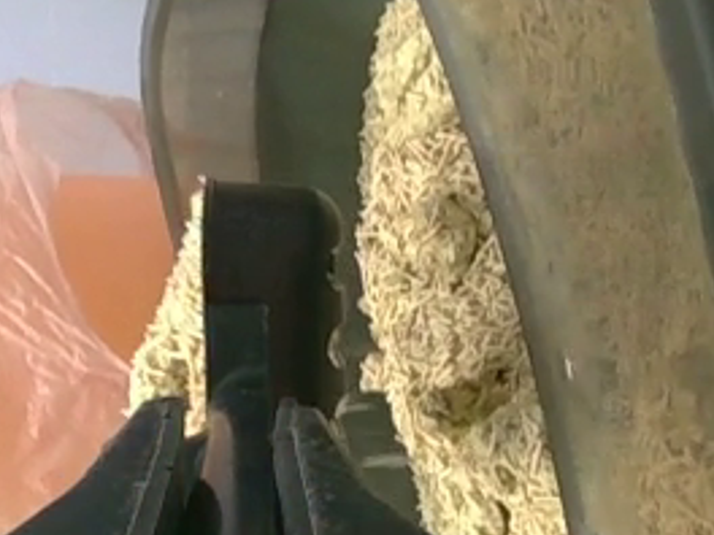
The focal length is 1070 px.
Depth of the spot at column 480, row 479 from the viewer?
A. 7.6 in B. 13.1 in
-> B
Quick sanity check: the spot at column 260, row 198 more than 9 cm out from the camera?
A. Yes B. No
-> A
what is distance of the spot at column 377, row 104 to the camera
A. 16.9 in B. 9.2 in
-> A
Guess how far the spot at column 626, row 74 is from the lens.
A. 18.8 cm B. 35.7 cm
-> A
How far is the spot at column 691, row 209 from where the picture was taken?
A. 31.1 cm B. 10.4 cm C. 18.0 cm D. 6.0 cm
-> C
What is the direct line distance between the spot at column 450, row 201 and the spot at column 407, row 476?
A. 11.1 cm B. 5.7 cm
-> A
